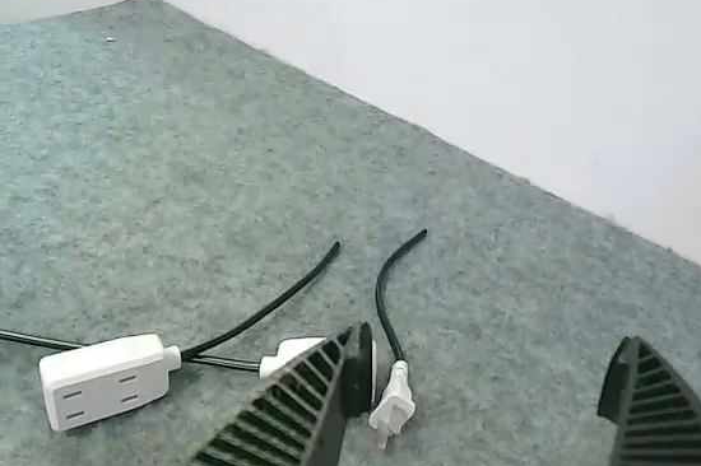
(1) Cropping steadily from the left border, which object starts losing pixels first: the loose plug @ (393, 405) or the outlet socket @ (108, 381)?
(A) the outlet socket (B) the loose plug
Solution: (A)
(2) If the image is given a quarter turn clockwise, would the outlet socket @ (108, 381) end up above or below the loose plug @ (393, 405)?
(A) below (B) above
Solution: (B)
